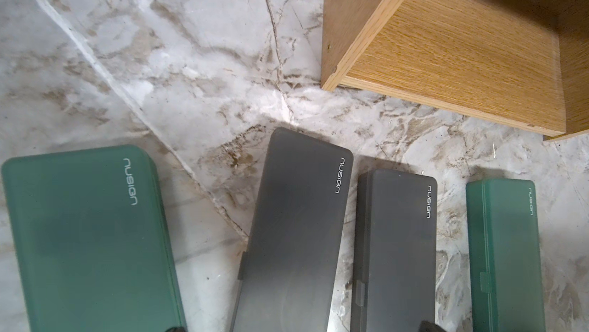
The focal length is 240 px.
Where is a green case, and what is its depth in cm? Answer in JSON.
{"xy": [509, 322], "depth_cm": 23.0}
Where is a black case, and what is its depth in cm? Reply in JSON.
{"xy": [396, 226], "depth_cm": 20.0}
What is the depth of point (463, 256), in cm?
25.3
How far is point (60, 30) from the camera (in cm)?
16.2
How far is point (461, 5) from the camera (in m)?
0.249
